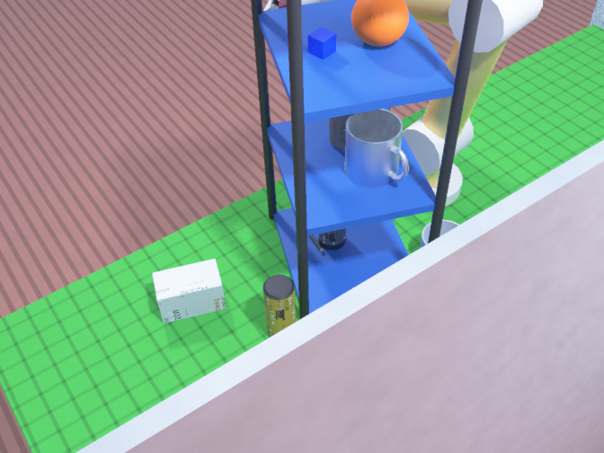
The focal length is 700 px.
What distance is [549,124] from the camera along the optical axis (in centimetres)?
163.5

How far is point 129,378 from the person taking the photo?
1.199 metres

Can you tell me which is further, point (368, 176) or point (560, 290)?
point (368, 176)

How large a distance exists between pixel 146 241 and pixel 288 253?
1.331 m

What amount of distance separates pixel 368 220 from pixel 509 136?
0.649 metres

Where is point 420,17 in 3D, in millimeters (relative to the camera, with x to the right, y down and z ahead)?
(208, -368, 1232)

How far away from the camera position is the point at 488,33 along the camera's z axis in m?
1.104

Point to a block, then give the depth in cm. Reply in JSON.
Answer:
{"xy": [322, 43], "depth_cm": 99.3}

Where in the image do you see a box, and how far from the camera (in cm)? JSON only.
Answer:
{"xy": [189, 290], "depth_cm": 123.6}

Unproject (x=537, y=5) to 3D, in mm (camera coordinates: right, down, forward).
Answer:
(379, -355, 1127)

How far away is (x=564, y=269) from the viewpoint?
802 mm

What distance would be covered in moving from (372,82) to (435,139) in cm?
39.9

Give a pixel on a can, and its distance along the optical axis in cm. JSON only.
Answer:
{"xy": [279, 303], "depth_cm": 115.2}

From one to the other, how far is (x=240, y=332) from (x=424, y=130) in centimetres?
51.8

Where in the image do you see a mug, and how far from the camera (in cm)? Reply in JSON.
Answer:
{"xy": [373, 156], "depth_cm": 110.7}

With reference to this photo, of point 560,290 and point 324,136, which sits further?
point 324,136

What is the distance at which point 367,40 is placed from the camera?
3.306 feet

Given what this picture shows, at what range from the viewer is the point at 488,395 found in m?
0.934

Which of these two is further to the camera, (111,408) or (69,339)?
(69,339)

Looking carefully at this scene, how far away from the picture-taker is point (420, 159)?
138.5 centimetres

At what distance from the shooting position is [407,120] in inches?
65.24
